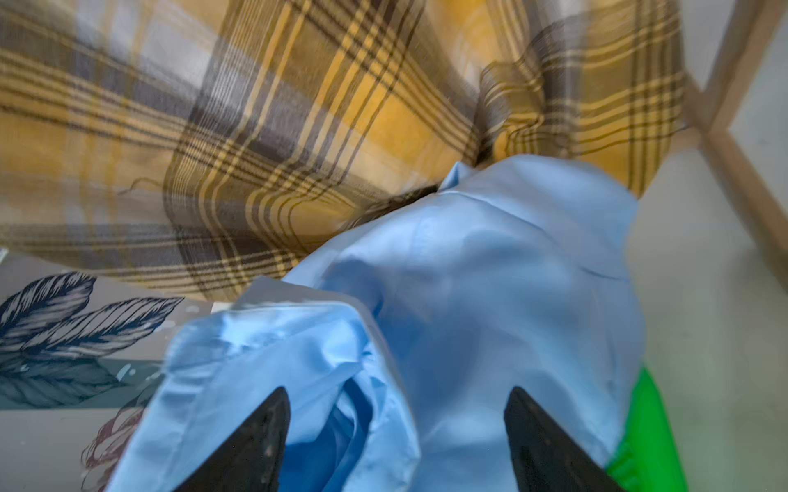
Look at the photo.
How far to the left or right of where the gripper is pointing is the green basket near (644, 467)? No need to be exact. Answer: 0.13 meters right
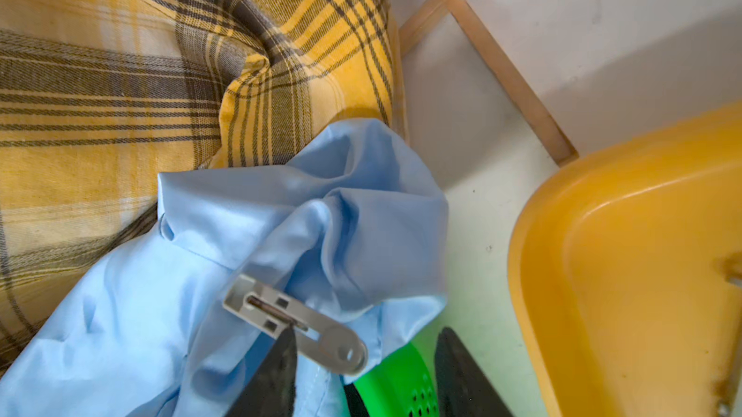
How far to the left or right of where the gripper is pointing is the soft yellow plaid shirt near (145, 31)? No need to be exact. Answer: 0.16 meters left
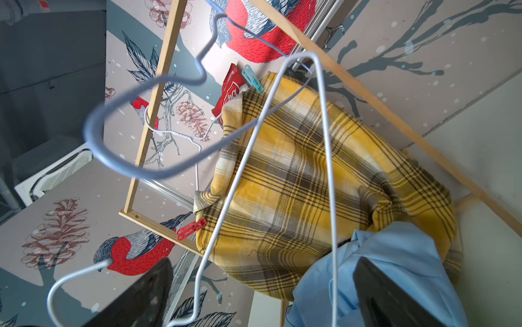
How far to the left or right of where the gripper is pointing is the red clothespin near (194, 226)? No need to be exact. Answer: 0.13 meters left
